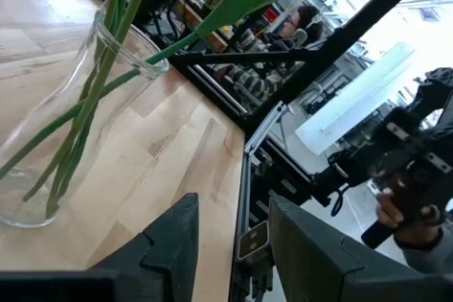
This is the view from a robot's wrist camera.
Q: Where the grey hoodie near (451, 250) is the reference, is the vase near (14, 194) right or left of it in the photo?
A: left
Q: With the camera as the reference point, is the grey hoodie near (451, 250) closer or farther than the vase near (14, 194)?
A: farther
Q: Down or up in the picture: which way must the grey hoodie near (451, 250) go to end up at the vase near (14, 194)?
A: up
